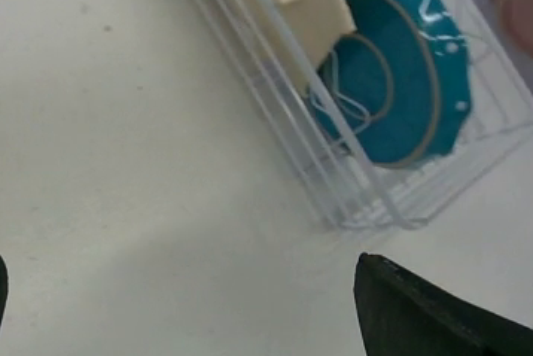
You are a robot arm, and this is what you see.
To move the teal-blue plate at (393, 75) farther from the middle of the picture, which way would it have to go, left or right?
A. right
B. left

A

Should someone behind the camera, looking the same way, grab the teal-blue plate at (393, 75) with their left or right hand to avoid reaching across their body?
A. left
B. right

B

